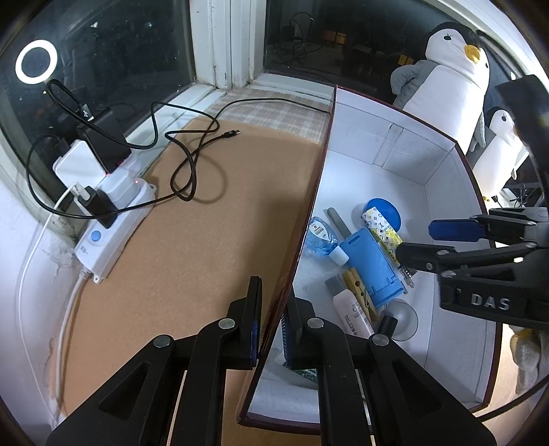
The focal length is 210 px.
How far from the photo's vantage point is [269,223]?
0.225m

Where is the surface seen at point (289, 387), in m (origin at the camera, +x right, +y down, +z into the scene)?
(0.016, 0.136, 0.142)

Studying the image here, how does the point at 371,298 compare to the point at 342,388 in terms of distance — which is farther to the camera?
the point at 371,298

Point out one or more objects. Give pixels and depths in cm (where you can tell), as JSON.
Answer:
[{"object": "black cable", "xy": [192, 161]}, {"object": "pale tube", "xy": [352, 314], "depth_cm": 16.2}, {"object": "brown counter", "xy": [192, 240], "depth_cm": 21.0}, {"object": "wooden peg", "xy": [359, 290], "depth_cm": 17.7}, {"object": "power strip", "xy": [111, 245], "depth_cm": 17.7}]

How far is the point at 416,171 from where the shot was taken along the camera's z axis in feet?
0.846

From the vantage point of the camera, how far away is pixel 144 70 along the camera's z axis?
8.53 inches

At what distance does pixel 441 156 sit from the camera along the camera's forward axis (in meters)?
0.214

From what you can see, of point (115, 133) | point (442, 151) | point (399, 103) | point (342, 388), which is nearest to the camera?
point (342, 388)

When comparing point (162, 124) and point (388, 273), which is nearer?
point (388, 273)

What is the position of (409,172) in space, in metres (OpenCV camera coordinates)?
(0.213, -0.086, 0.264)

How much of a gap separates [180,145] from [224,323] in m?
0.278

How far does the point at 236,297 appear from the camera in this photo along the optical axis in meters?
0.185

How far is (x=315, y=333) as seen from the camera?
0.072 meters

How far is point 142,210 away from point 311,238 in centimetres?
18.8

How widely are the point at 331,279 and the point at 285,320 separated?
0.339ft

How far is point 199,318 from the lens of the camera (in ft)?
0.564

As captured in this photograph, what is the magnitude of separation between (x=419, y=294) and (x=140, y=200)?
333 mm

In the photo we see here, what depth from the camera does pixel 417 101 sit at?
23.0 cm
